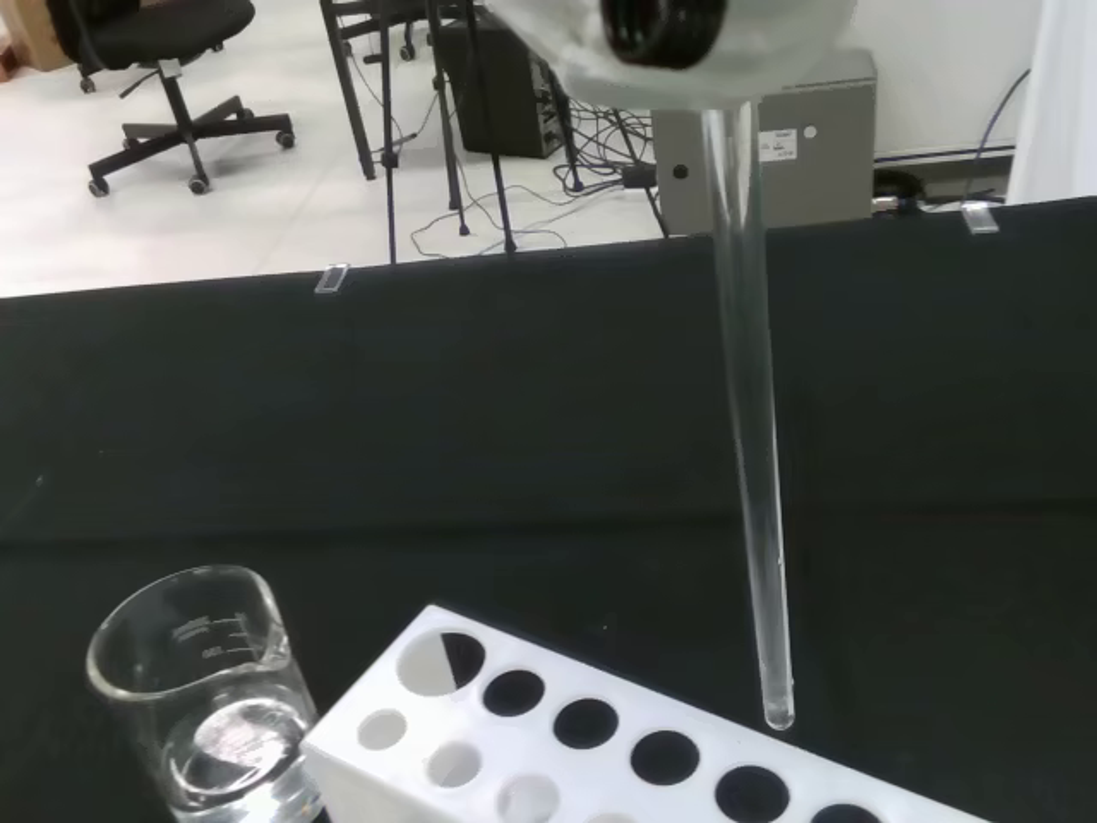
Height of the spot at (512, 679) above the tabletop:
8.6 cm
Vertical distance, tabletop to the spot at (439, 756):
8.7 cm
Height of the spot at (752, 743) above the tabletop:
8.9 cm
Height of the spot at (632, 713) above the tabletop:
8.9 cm
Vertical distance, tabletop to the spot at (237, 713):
6.8 cm
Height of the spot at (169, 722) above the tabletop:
8.0 cm
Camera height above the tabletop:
35.9 cm
